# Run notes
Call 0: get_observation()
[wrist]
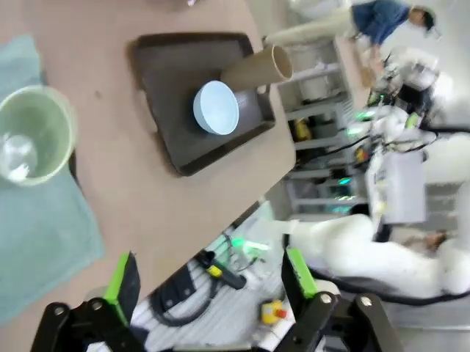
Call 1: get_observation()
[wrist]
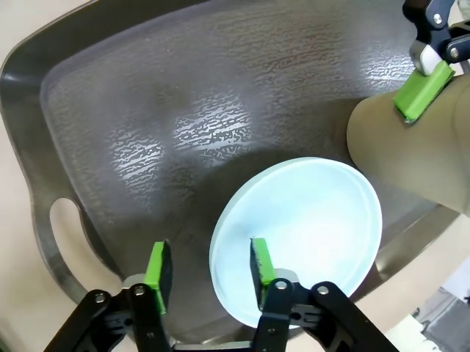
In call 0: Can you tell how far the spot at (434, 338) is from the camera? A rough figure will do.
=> It's 6 feet away.
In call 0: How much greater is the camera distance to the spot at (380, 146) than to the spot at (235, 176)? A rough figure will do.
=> I'd say 5 feet.
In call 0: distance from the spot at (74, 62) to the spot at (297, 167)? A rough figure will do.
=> Around 7 feet.
